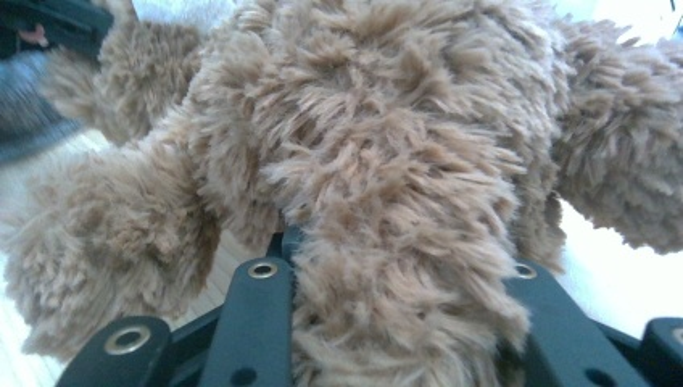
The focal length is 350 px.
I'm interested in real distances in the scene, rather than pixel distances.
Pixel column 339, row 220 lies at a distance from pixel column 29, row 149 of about 32.2 cm.
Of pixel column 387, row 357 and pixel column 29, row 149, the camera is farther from pixel column 29, row 149.
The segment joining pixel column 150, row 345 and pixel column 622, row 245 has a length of 24.2 cm.
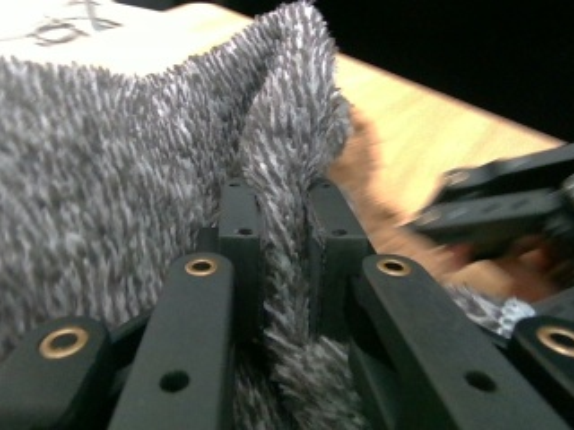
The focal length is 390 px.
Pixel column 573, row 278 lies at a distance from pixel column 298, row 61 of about 13.3 cm.
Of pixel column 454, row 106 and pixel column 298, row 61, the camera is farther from pixel column 454, row 106.
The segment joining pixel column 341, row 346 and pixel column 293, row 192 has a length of 4.2 cm.
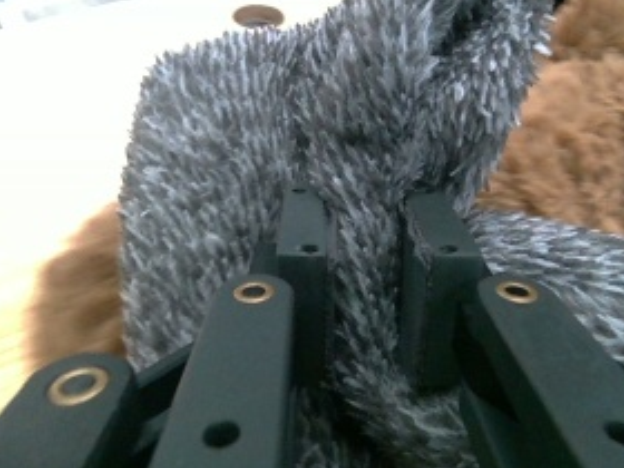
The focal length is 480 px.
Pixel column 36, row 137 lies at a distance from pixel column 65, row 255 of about 10.3 cm.
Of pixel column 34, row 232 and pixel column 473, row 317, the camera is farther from pixel column 34, row 232.
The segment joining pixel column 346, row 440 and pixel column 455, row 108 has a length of 7.4 cm.
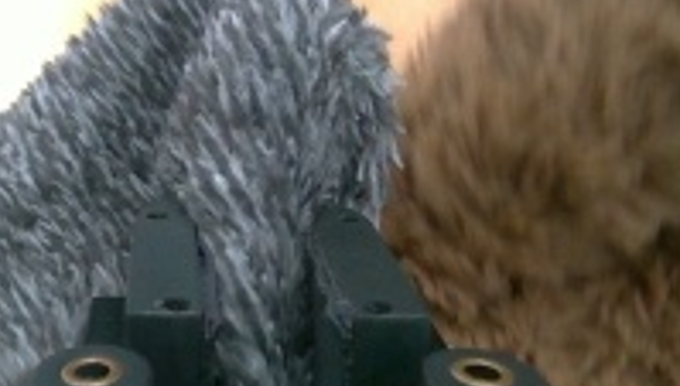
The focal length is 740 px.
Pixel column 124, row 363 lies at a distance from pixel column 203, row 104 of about 5.5 cm.
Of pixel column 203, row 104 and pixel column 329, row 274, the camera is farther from pixel column 203, row 104.
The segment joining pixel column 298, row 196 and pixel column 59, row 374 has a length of 4.9 cm.
